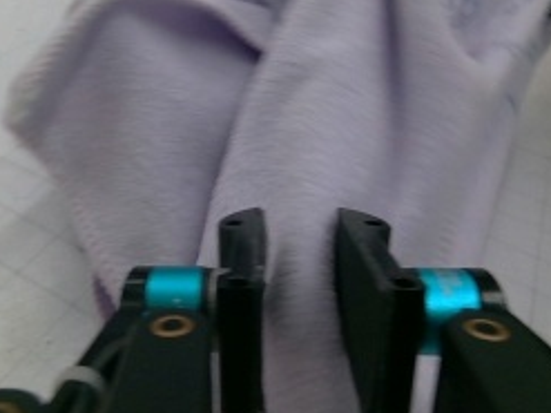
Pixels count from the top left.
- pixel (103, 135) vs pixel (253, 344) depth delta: 7 cm
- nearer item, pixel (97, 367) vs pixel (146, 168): pixel (97, 367)
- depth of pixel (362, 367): 8 cm
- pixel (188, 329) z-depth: 7 cm
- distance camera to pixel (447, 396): 7 cm
